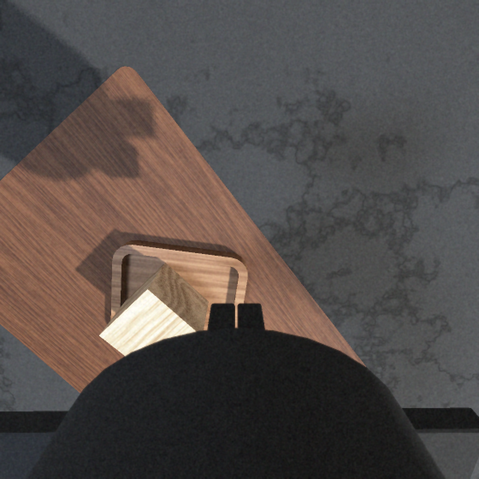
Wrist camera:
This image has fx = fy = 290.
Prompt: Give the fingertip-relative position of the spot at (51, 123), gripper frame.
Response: left by 120 mm; up by 78 mm; forward by 107 mm

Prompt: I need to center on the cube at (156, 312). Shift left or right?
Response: left

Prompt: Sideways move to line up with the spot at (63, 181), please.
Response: left by 118 mm

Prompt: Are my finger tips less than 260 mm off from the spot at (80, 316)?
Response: yes

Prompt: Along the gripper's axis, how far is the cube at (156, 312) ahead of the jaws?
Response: approx. 54 mm

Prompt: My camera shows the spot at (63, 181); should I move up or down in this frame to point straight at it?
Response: up

